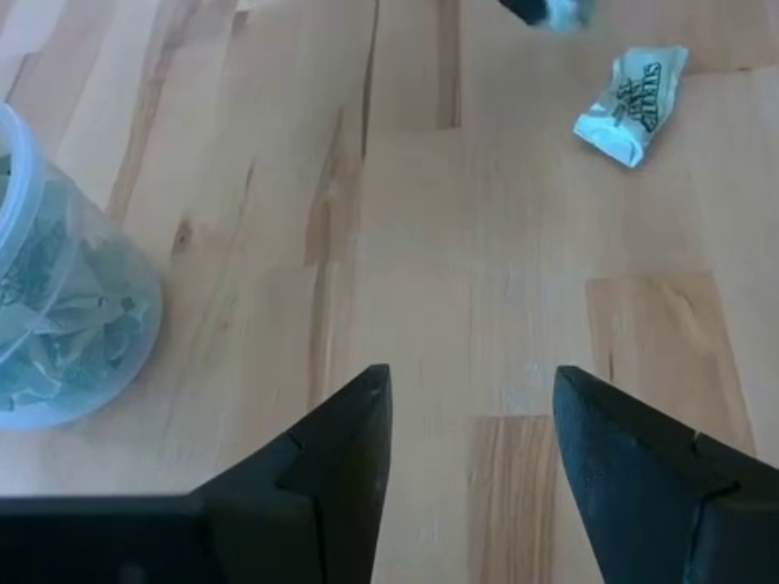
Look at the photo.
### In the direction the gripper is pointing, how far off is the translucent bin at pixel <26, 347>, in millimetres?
Approx. 47 mm

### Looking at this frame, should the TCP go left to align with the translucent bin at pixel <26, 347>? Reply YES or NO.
YES

